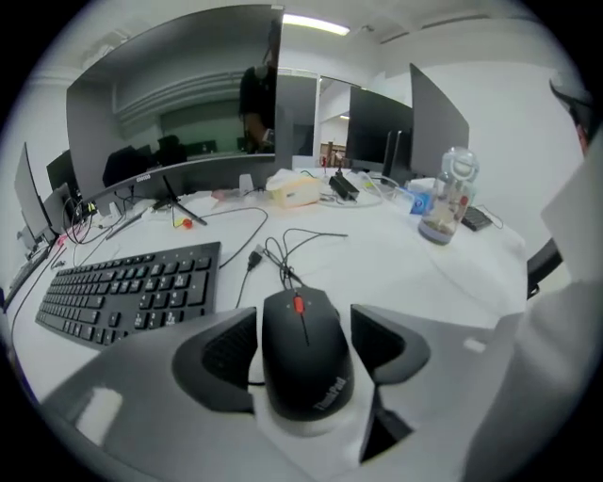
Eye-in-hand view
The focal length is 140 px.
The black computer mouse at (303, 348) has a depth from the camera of 75 millimeters.
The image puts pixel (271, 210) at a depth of 308 millimeters.
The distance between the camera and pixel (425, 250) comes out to 210 millimeters.
